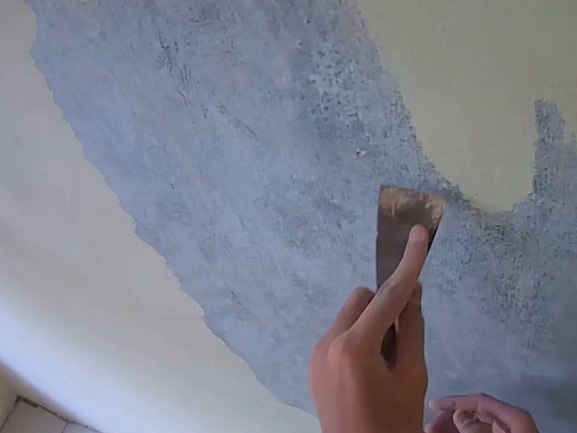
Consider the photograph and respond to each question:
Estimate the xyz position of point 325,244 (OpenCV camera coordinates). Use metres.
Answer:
(0.034, 0.025, 0.404)

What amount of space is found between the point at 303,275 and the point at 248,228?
72mm

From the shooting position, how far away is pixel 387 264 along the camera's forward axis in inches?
12.37

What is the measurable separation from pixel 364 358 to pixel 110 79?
0.323 metres

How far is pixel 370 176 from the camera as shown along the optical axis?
338 millimetres

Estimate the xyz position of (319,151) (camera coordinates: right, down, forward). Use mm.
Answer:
(23, -51, 343)

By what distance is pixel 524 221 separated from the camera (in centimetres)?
30.1

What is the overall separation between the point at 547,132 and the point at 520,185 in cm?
4.8

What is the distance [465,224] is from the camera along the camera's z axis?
32.6 cm

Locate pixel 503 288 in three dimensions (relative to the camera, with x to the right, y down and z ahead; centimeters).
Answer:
(18.4, 5.9, 34.9)

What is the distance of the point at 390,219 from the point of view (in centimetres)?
31.3

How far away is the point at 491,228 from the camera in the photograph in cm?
31.9

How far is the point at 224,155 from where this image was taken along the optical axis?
0.384 m

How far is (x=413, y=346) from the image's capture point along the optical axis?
0.280m

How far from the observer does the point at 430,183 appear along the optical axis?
1.040 feet

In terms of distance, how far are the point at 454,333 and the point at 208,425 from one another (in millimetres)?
750

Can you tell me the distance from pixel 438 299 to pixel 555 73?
23.3 cm
